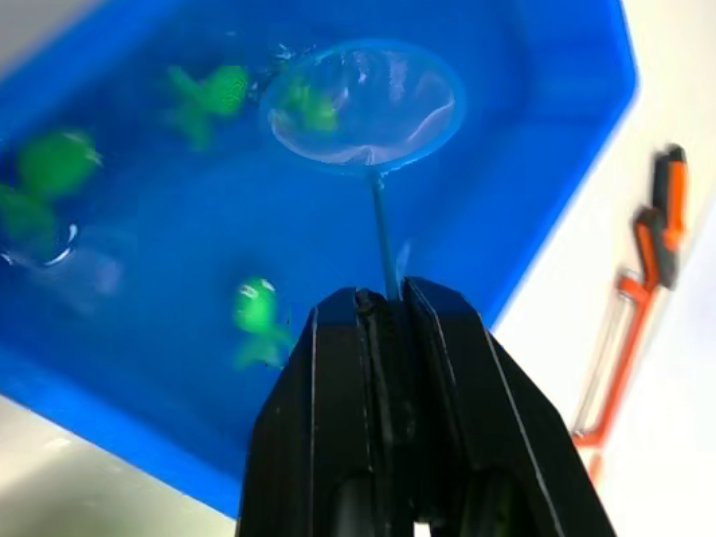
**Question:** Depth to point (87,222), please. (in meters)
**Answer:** 0.162m

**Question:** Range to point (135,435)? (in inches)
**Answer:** 5.3in

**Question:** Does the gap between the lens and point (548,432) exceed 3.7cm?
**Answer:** yes

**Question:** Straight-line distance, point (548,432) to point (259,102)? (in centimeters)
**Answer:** 17.0cm

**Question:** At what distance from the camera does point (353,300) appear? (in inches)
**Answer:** 3.3in

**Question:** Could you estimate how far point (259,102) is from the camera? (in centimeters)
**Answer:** 19.8cm

